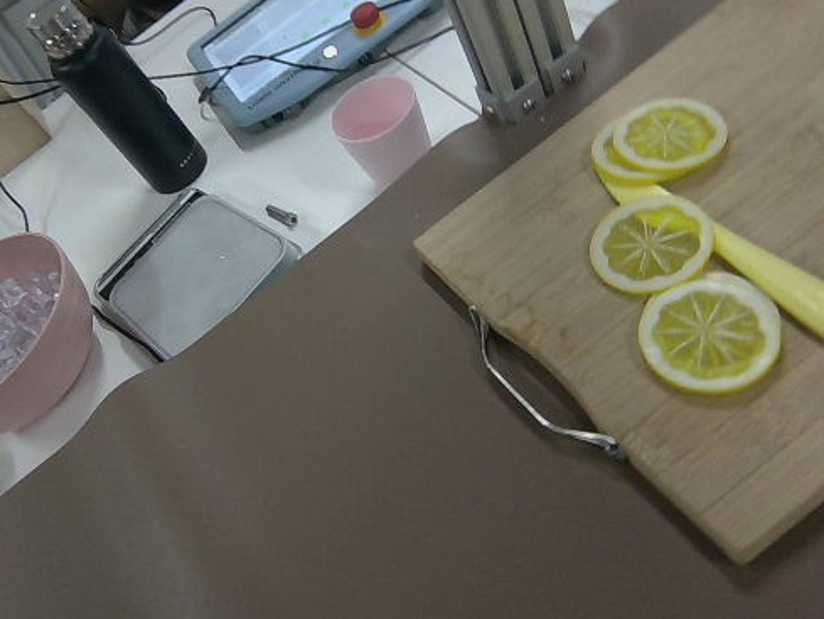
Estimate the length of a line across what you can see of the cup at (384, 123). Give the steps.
Real span ≈ 6.9 cm
Edge pixels: (351, 152), (415, 97)
Apparent span = sqrt((415 - 351)^2 + (152 - 97)^2) = 84 px
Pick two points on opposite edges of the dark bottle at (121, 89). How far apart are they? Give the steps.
Real span ≈ 6.7 cm
Edge pixels: (90, 116), (143, 72)
Apparent span = sqrt((143 - 90)^2 + (116 - 72)^2) = 69 px
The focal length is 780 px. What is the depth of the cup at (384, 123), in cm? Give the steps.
Depth = focal length * real span / apparent span = 780 * 6.9 / 84 = 64.1 cm
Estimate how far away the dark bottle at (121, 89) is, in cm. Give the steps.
Depth = focal length * real span / apparent span = 780 * 6.7 / 69 = 75.7 cm
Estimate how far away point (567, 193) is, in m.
0.448
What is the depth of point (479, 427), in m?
0.405
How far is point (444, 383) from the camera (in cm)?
43.1
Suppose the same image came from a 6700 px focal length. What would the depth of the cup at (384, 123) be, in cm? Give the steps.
Depth = focal length * real span / apparent span = 6700 * 6.9 / 84 = 550.4 cm
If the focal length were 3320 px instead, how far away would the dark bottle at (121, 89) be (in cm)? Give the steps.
Depth = focal length * real span / apparent span = 3320 * 6.7 / 69 = 322.4 cm
